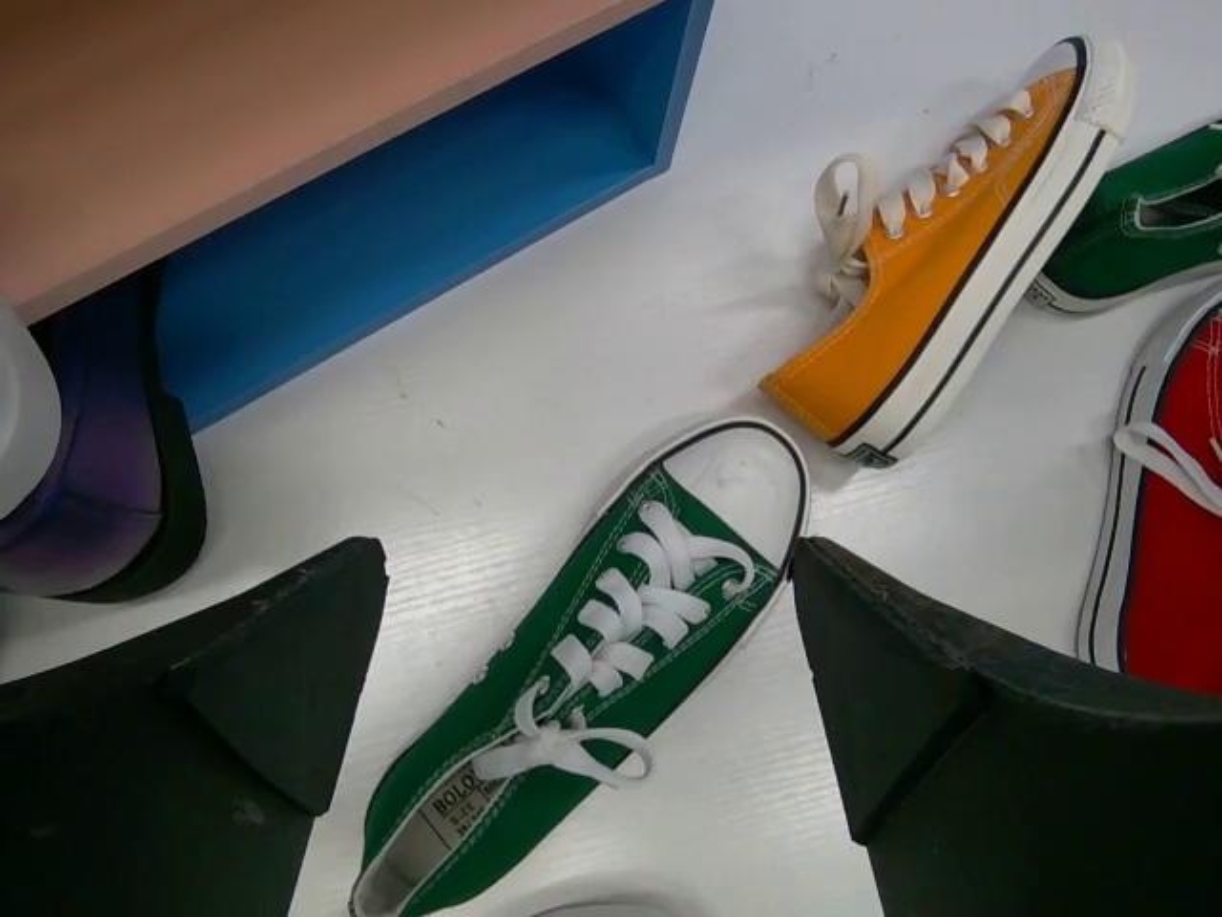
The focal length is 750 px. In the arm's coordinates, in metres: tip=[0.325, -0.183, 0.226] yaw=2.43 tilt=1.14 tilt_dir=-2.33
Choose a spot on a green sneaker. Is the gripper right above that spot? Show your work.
Green sneaker: at (676, 572)
Going straight down, the gripper lands at: (570, 606)
Gap right in the picture ≈ 0.044 m
Gap up in the picture ≈ 0.013 m
Picture right, in the arm's axes = (cos(yaw), sin(yaw)) = (cos(2.43), sin(2.43)) = (-0.757, 0.653)
Picture up, in the arm's axes = (-sin(yaw), cos(yaw)) = (-0.653, -0.757)
Move = gap right * picture right + gap up * picture up = 0.044 * (-0.757, 0.653) + 0.013 * (-0.653, -0.757) = (-0.042, 0.019) m
New position = tip + move = (0.325, -0.183) + (-0.042, 0.019) = (0.283, -0.164) m
Distance to move = sqrt((-0.042)^2 + 0.019^2) = 0.046 m
Lined up (within 0.02 m)? 0.046 >= 0.02, so no
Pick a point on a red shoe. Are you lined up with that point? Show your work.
Red shoe: at (1152, 610)
Going straight down, the gripper lands at: (570, 606)
Gap right in the picture ≈ 0.268 m
Gap up in the picture ≈ -0.004 m
Picture right, in the arm's axes = (cos(yaw), sin(yaw)) = (cos(2.43), sin(2.43)) = (-0.757, 0.653)
Picture up, in the arm's axes = (-sin(yaw), cos(yaw)) = (-0.653, -0.757)
Move = gap right * picture right + gap up * picture up = 0.268 * (-0.757, 0.653) + (-0.004) * (-0.653, -0.757) = (-0.200, 0.178) m
New position = tip + move = (0.325, -0.183) + (-0.200, 0.178) = (0.125, -0.005) m
Distance to move = sqrt((-0.200)^2 + 0.178^2) = 0.268 m
Lined up (within 0.02 m)? 0.268 >= 0.02, so no
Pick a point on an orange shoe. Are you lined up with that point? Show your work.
Orange shoe: at (940, 256)
Going straight down, the gripper lands at: (570, 606)
Gap right in the picture ≈ 0.165 m
Gap up in the picture ≈ 0.152 m
Picture right, in the arm's axes = (cos(yaw), sin(yaw)) = (cos(2.43), sin(2.43)) = (-0.757, 0.653)
Picture up, in the arm's axes = (-sin(yaw), cos(yaw)) = (-0.653, -0.757)
Move = gap right * picture right + gap up * picture up = 0.165 * (-0.757, 0.653) + 0.152 * (-0.653, -0.757) = (-0.224, -0.007) m
New position = tip + move = (0.325, -0.183) + (-0.224, -0.007) = (0.101, -0.190) m
Distance to move = sqrt((-0.224)^2 + (-0.007)^2) = 0.224 m
Lined up (within 0.02 m)? 0.224 >= 0.02, so no
